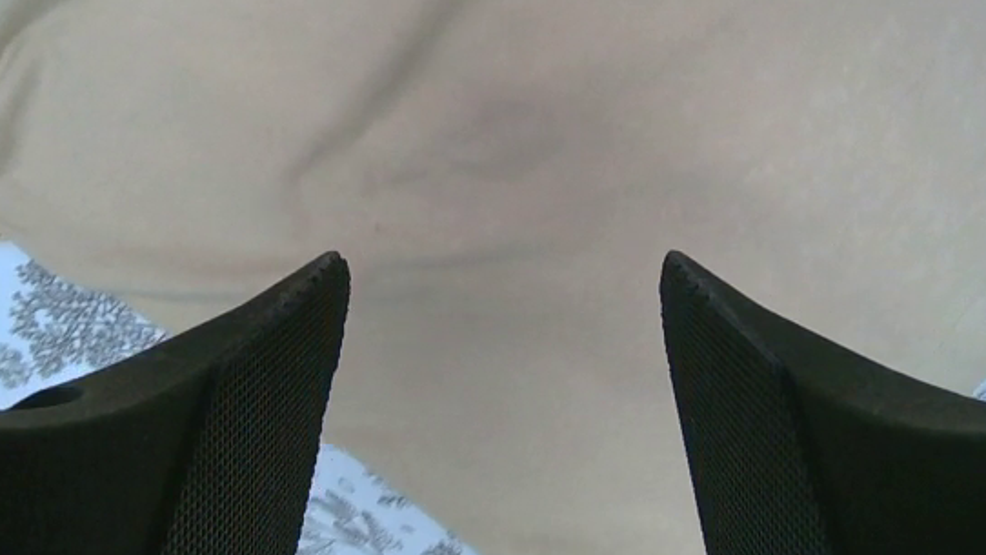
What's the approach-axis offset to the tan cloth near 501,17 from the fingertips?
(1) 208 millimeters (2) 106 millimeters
(2)
